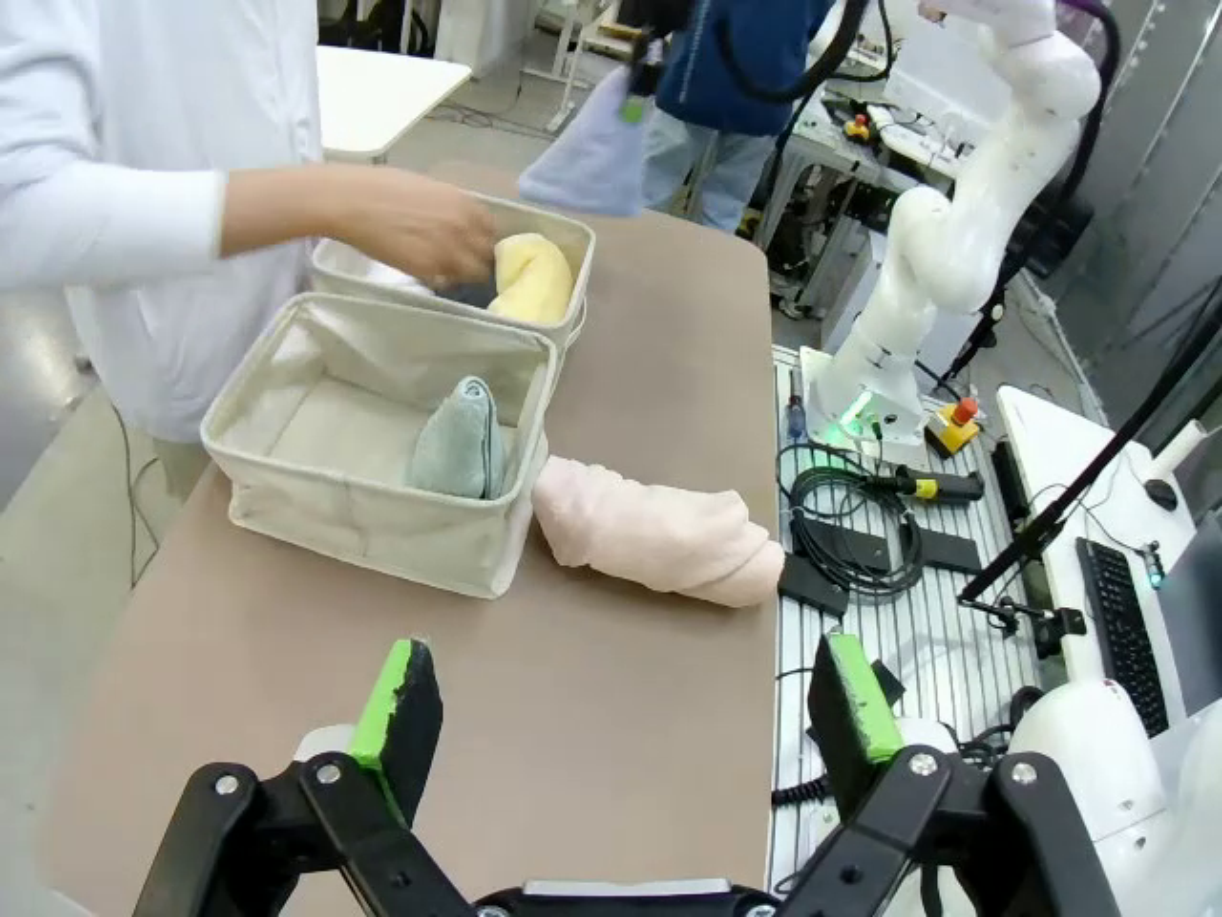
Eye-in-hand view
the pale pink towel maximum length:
23.4 centimeters
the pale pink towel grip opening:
9.3 centimeters
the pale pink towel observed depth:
60.1 centimeters
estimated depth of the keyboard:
83.5 centimeters
